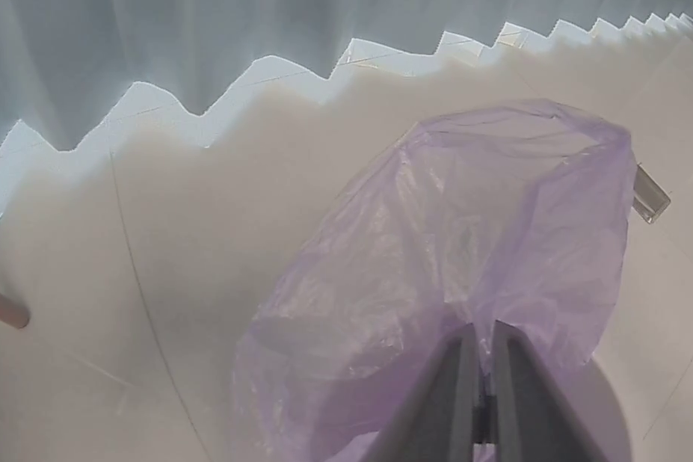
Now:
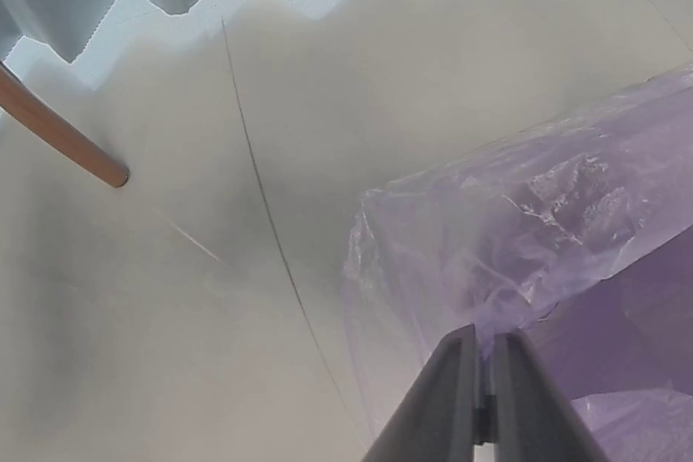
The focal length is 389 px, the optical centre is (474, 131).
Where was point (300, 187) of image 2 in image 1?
[192, 324]
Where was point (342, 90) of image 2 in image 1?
[228, 221]
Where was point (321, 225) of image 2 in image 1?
[214, 361]
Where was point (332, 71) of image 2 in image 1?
[217, 201]
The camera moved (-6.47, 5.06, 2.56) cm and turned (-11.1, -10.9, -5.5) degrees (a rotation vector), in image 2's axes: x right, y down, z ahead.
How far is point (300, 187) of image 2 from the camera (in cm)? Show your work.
Same point in image 1: (192, 324)
Lens distortion: too large to triangulate
Depth by eye ≈ 41.8 cm
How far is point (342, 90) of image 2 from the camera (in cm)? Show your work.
Same point in image 1: (228, 221)
Lens distortion: too large to triangulate
Depth by eye ≈ 49.2 cm
